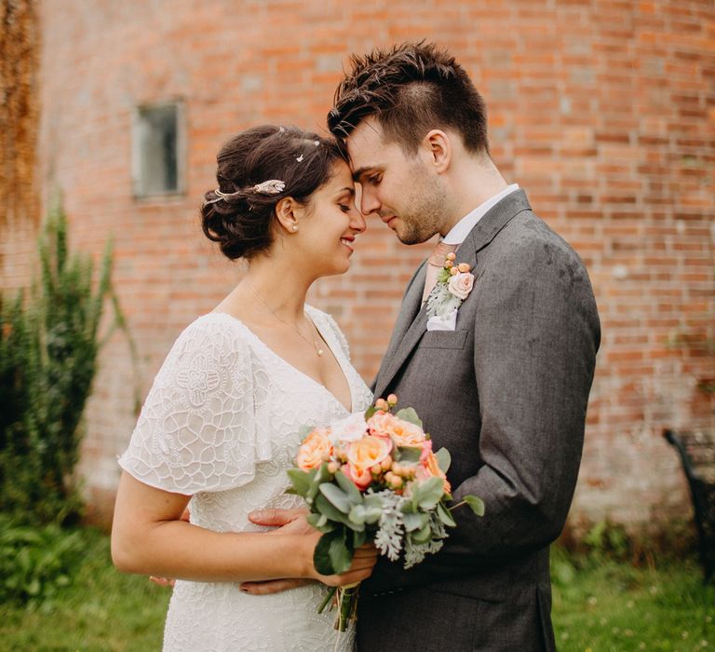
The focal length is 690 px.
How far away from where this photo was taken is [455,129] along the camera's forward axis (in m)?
2.52

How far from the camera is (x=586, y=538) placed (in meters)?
5.06

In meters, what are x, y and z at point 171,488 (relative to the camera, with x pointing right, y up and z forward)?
(-0.56, -0.49, 2.08)

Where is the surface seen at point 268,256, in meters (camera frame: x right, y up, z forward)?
(-0.34, 0.26, 2.61)

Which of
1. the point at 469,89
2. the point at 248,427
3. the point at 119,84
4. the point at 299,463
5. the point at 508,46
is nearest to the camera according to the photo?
the point at 299,463

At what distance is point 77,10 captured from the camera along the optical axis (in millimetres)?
6344

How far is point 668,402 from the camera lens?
17.3 ft

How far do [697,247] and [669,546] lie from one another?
230 centimetres

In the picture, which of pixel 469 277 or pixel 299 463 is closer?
pixel 299 463

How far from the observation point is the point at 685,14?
209 inches

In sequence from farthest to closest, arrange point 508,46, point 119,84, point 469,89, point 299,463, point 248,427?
point 119,84 > point 508,46 > point 469,89 > point 248,427 > point 299,463

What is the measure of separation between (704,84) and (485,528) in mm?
4860

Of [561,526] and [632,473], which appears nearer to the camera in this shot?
[561,526]

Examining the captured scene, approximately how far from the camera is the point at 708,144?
5410 mm

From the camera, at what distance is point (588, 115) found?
5078 millimetres

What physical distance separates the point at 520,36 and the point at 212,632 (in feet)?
14.6

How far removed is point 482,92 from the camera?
5.02 m

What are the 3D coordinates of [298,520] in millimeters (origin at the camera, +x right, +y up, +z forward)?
(-179, -587, 2094)

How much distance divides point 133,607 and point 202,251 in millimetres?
2627

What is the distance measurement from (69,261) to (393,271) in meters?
2.92

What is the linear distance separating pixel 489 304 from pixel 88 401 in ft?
16.3

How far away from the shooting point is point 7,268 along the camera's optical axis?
21.3ft

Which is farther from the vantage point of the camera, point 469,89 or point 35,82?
point 35,82
